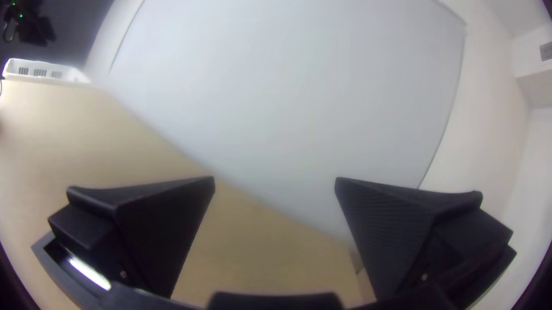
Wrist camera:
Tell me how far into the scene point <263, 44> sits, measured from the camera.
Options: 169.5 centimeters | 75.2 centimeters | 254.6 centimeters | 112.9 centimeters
75.2 centimeters
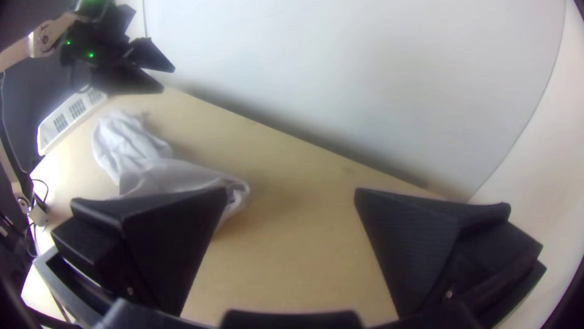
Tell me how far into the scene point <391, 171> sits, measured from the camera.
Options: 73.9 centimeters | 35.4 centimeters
73.9 centimeters
